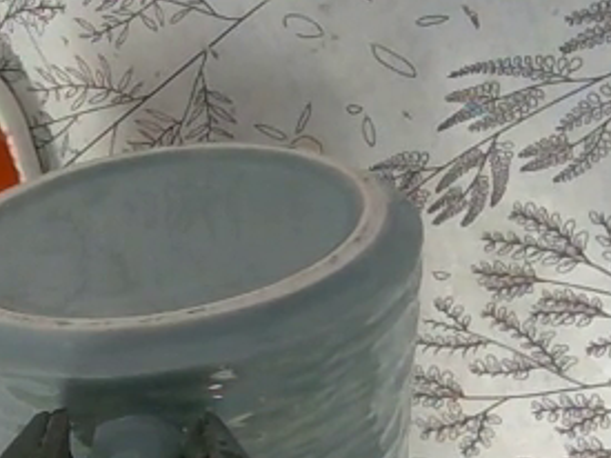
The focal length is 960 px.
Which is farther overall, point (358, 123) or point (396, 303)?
point (358, 123)

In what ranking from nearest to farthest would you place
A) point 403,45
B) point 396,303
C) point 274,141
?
point 396,303 < point 403,45 < point 274,141

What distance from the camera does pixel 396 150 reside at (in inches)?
10.12

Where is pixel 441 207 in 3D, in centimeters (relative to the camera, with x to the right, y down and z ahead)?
(3.3, -0.5, 25.9)

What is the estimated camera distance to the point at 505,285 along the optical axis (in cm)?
26.1

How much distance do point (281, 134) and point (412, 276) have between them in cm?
10.9

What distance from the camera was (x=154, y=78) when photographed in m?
0.275

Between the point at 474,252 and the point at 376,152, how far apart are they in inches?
1.42

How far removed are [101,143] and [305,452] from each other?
160 millimetres

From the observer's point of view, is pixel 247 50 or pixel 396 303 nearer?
pixel 396 303

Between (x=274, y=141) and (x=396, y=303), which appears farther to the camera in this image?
(x=274, y=141)

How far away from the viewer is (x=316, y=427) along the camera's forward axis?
158mm

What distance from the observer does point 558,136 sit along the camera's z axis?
0.241 metres

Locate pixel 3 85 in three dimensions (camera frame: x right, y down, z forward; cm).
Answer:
(-9.4, -4.5, 29.3)

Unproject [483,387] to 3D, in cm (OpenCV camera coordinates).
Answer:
(4.8, 4.4, 27.6)

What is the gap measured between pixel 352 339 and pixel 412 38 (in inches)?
4.34

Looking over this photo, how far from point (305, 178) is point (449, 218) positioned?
0.267 feet

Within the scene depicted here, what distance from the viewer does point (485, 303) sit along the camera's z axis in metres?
0.266

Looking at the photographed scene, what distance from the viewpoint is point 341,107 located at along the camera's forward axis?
258mm

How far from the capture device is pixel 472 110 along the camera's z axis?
246 mm

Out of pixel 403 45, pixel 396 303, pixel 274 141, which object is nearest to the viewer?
pixel 396 303

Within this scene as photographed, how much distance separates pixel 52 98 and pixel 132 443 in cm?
18.2

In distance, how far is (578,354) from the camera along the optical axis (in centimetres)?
26.1
